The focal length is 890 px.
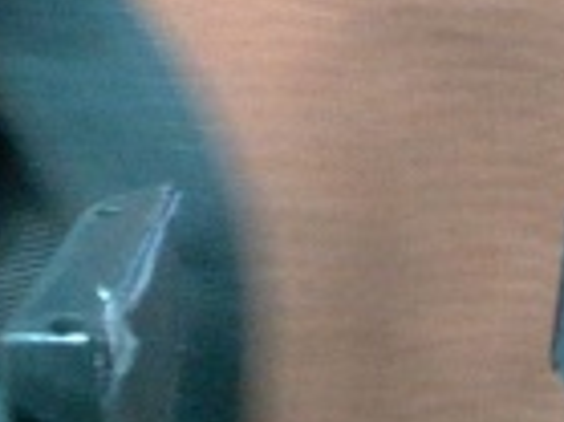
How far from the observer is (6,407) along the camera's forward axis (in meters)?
0.070

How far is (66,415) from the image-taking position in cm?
7.3

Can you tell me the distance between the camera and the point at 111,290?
3.12 inches

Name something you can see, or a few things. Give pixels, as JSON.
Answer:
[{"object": "brown brim", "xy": [399, 38]}]

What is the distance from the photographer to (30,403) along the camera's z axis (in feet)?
0.237

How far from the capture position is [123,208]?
0.329 ft

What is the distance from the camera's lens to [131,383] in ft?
0.255
